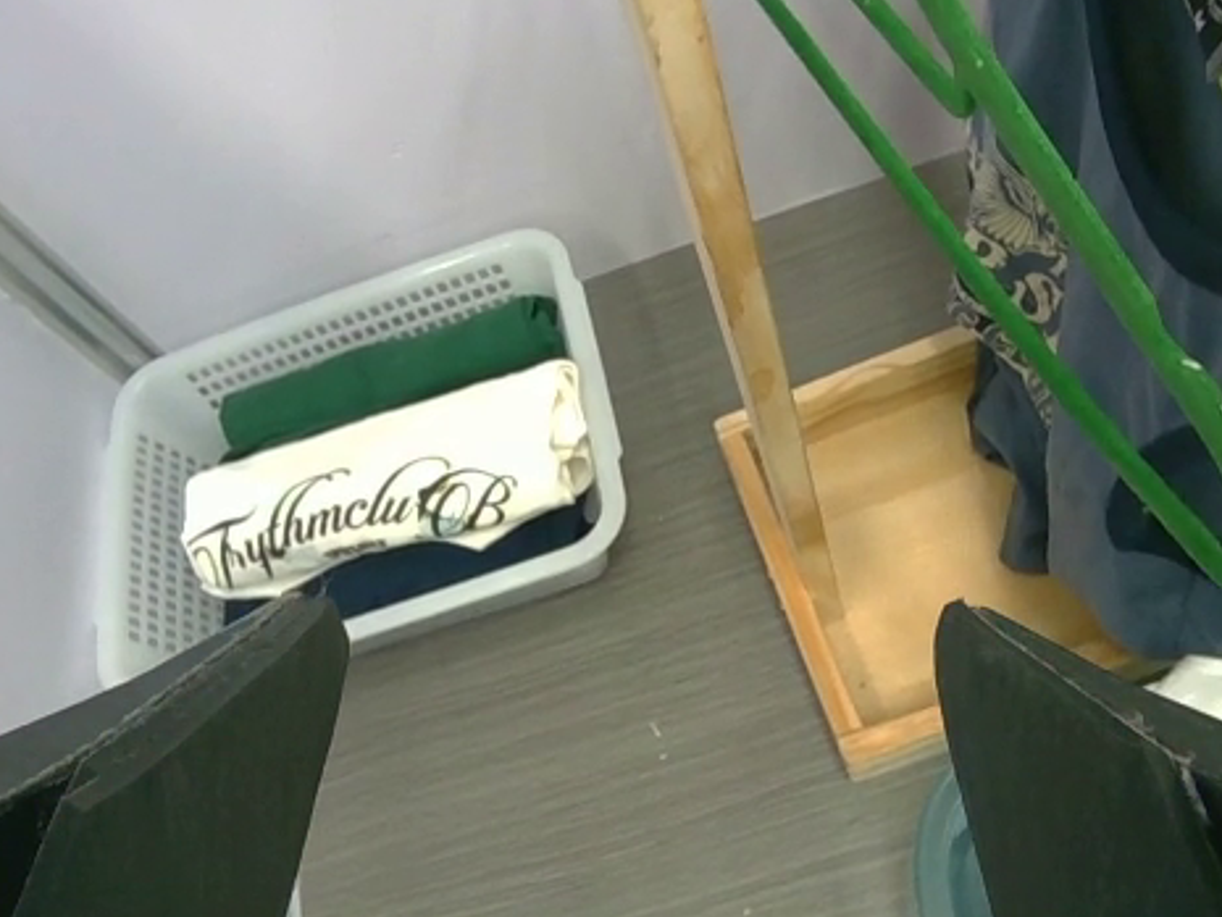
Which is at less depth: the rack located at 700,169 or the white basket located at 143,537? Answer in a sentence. The rack sits closer.
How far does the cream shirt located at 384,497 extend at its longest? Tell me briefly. Probably 26.9 cm.
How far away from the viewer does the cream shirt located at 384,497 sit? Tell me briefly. 63.8 cm.
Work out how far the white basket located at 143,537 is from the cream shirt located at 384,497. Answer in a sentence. My estimate is 19.6 cm.
